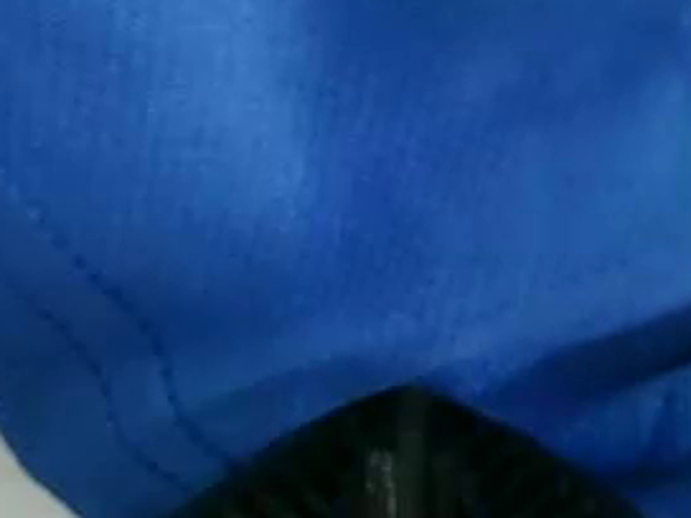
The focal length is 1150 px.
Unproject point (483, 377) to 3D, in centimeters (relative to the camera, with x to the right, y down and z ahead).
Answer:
(1.5, 1.3, 12.2)

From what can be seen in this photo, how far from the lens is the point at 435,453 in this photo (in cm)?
11.5

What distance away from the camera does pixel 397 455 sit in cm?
11.4

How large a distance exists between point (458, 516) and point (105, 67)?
0.05 metres

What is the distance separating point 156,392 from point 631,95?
0.06 m

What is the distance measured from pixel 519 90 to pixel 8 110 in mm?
47

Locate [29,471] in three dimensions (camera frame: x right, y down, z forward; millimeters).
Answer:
(-31, 21, 118)

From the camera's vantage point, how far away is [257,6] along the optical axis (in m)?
0.10

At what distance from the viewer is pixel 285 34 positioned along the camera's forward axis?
106mm

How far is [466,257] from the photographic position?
0.378 ft

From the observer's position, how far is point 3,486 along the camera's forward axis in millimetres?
116

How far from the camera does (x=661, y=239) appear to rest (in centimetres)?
11.6

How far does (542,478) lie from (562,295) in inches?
0.77

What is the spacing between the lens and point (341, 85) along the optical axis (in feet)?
0.36

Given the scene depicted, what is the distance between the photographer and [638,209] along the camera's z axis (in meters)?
0.12

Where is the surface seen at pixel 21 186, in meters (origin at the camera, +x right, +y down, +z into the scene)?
(-0.029, -0.007, 0.108)

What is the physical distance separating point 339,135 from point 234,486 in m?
0.03
